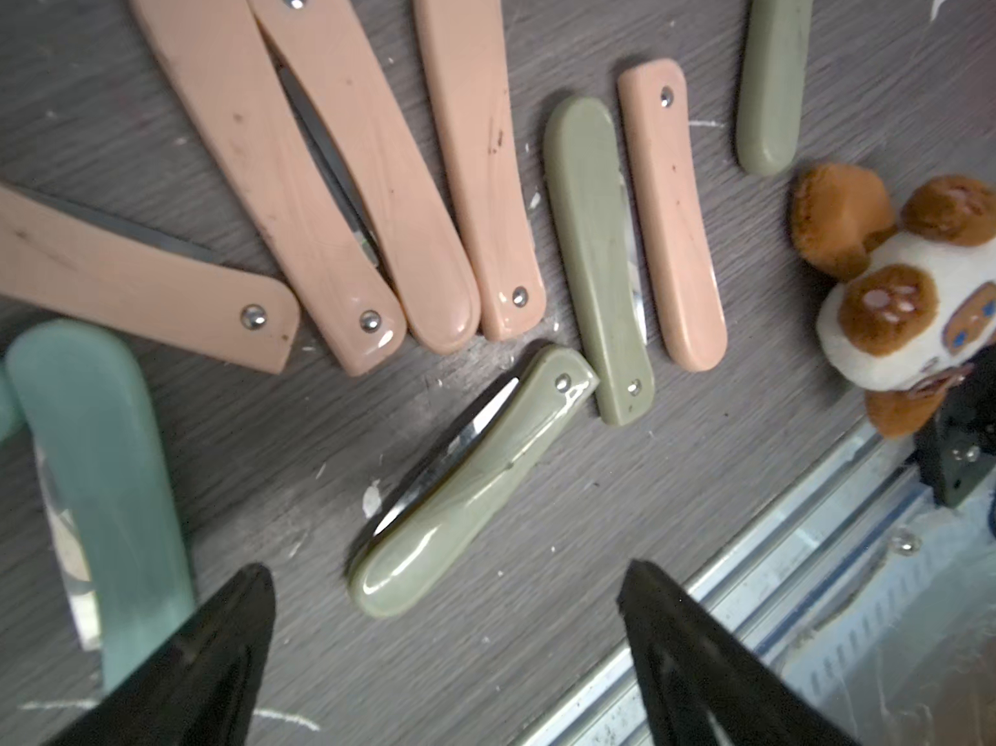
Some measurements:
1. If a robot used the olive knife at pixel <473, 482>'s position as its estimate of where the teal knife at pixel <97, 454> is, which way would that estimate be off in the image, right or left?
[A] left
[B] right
B
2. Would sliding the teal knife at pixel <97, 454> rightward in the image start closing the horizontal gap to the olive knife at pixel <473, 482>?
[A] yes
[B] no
A
